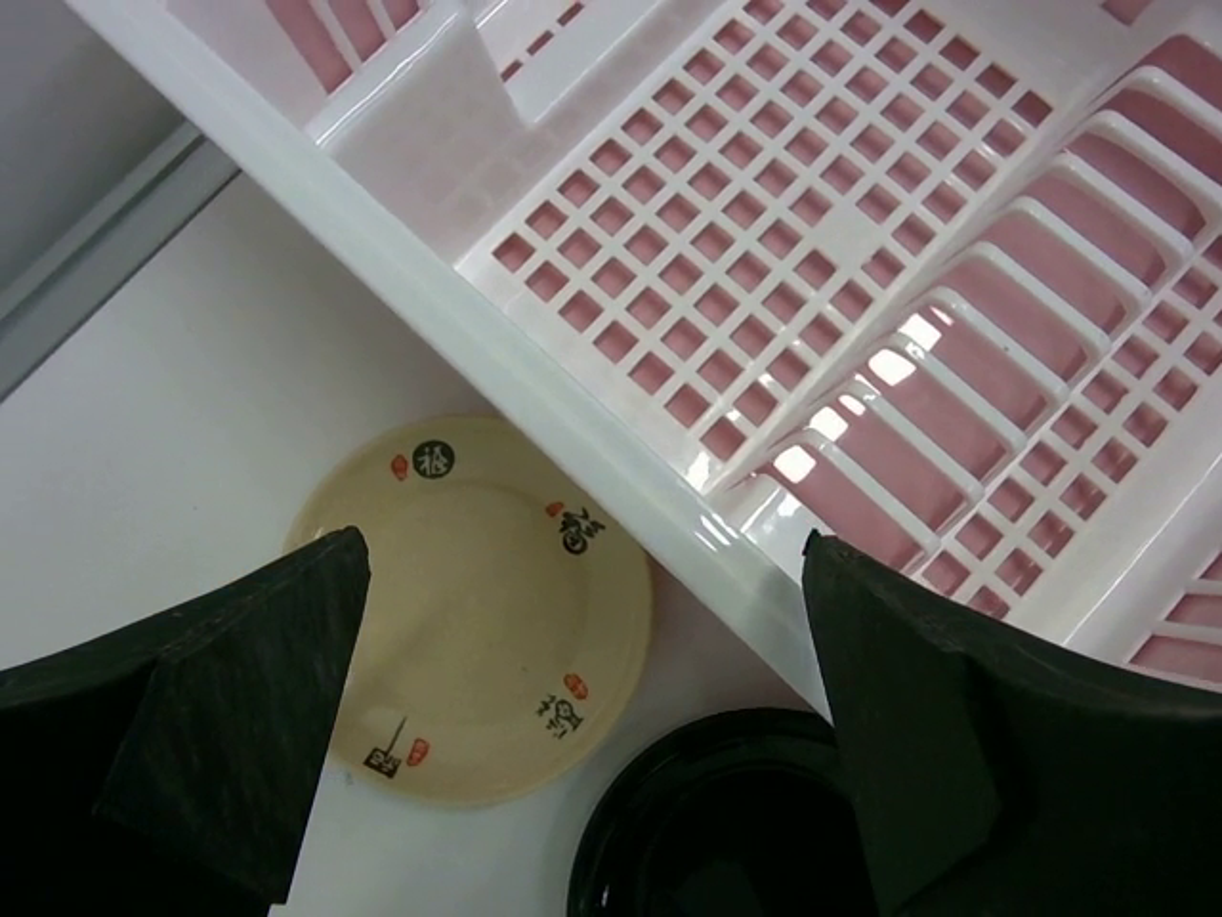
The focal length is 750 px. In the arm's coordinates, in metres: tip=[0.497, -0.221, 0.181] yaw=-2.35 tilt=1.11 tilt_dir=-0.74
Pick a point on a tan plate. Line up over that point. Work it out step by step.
Tan plate: at (478, 612)
Spot straight below the gripper: (632, 595)
Offset right in the image ≈ -0.064 m
Offset up in the image ≈ -0.005 m
Image right, in the arm's axes = (cos(yaw), sin(yaw)) = (cos(-2.35), sin(-2.35)) = (-0.703, -0.711)
Image up, in the arm's axes = (-sin(yaw), cos(yaw)) = (0.711, -0.703)
Move = offset right × image right + offset up × image up = -0.064 × (-0.703, -0.711) + (-0.005) × (0.711, -0.703) = (0.041, 0.049) m
New position = tip + move = (0.497, -0.221) + (0.041, 0.049) = (0.538, -0.172) m
Distance to move = √(0.041² + 0.049²) = 0.064 m
Lined up before moving (within 0.02 m)? 0.064 ≥ 0.02, so no
